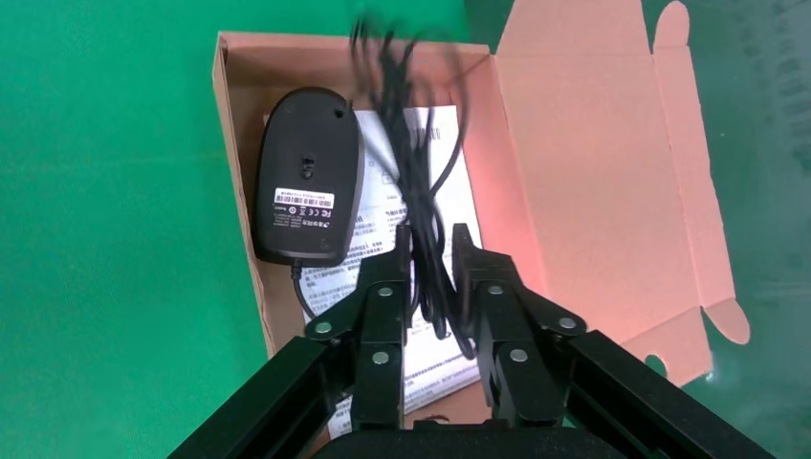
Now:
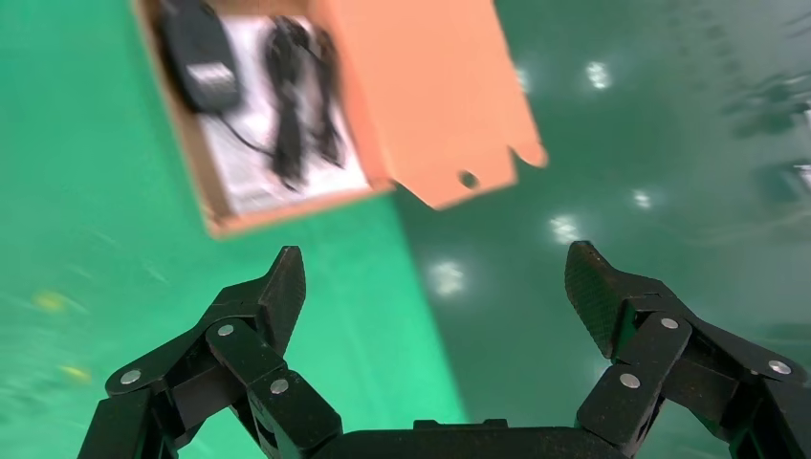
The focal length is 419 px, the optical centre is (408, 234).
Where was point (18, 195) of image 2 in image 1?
out of view
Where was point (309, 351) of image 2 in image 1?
out of view
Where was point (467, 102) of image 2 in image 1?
[661, 247]
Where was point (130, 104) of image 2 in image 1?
[181, 244]
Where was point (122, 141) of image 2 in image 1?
[161, 310]
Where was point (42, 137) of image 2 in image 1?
[27, 314]
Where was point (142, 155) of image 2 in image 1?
[189, 333]
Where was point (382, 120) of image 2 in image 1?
[553, 281]
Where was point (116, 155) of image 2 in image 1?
[147, 337]
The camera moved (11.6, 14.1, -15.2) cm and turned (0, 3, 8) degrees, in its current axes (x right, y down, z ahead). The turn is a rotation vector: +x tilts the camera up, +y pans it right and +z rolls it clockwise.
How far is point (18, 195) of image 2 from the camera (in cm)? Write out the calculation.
Same point in image 1: out of view, so can't triangulate
Depth by eye ≈ 32.0 cm
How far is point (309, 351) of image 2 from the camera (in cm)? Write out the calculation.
Same point in image 1: out of view, so can't triangulate
Depth by eye ≈ 41.0 cm
